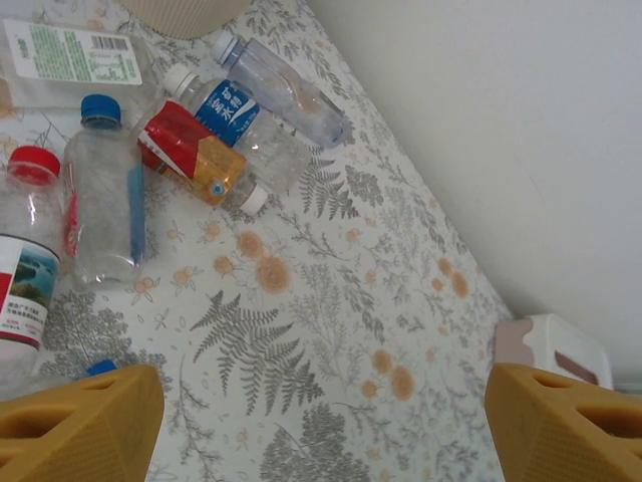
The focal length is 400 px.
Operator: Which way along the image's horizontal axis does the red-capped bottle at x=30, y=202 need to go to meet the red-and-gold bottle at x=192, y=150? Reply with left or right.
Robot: right
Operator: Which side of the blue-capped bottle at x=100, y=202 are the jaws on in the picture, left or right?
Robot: right
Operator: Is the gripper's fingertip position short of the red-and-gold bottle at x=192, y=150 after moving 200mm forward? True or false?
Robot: true
